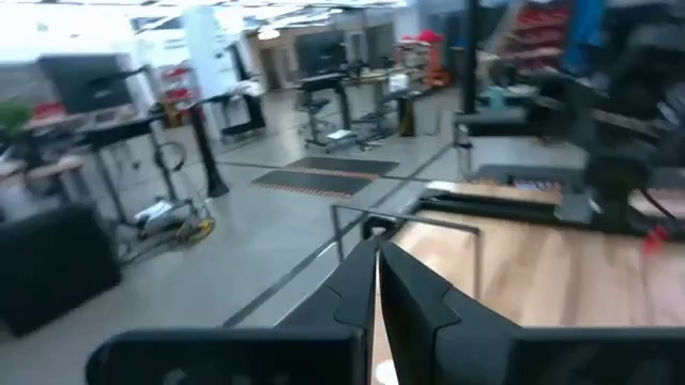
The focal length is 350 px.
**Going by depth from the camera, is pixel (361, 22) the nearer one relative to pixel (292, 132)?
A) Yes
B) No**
A

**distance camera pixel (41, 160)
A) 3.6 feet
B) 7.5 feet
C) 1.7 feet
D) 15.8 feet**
B

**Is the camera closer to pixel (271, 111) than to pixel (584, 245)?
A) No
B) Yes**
A

